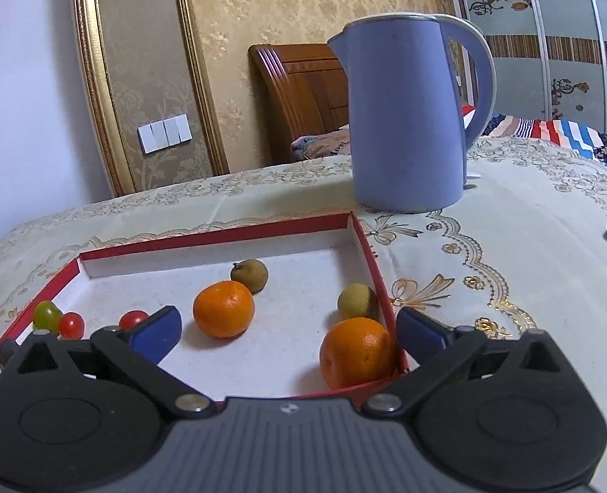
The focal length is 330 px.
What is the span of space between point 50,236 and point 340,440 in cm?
69.7

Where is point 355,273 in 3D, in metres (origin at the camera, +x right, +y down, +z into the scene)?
(0.044, 0.023, 0.273)

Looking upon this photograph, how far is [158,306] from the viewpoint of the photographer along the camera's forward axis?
0.898 ft

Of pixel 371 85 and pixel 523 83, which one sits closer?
pixel 371 85

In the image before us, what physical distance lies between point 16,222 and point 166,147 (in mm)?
580

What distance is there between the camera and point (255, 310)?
0.252 metres

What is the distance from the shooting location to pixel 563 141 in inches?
48.68

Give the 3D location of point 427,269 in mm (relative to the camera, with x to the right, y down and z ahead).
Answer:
(106, 20, 264)

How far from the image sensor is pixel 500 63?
2.512 meters

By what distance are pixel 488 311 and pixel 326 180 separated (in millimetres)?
362

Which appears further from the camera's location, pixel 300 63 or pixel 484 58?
pixel 300 63

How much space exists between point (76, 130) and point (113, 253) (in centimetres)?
81.4

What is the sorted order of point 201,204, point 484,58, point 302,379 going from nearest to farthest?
point 302,379 < point 484,58 < point 201,204

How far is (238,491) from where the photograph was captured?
0.122 ft

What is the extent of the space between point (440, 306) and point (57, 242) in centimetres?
61.6

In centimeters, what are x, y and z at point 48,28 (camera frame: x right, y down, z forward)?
(-81.9, -69.5, 62.6)

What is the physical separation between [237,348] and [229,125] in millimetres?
1093

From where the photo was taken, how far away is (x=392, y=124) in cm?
33.9

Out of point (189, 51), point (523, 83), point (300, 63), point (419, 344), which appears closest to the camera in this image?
point (419, 344)

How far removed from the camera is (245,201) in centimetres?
48.4

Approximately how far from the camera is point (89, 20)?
0.648m

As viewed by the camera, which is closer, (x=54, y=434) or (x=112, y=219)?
(x=54, y=434)

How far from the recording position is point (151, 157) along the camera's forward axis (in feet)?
3.112
